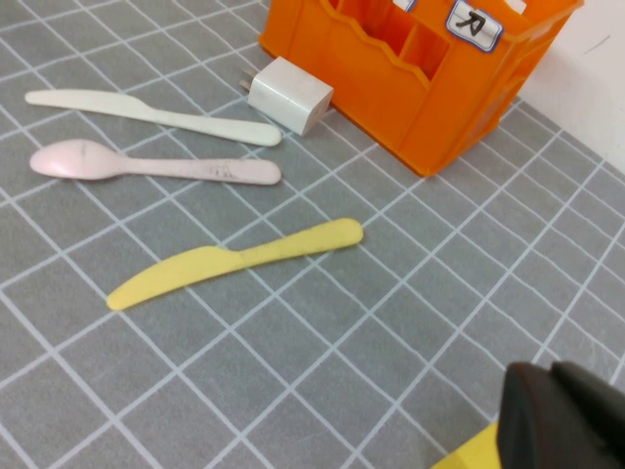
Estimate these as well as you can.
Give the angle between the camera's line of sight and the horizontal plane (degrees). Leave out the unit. 47
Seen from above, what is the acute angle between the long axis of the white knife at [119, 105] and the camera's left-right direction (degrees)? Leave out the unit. 3
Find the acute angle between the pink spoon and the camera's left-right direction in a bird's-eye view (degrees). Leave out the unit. 11
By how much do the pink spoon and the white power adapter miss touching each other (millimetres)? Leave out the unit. 48
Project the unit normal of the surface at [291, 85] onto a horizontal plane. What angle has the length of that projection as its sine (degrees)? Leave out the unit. 4
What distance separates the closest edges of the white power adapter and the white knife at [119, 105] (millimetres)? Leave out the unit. 11
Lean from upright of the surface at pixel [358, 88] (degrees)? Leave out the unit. 1
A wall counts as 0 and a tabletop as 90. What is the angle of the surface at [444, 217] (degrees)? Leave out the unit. 90
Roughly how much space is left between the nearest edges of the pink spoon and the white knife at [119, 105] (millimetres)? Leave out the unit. 25
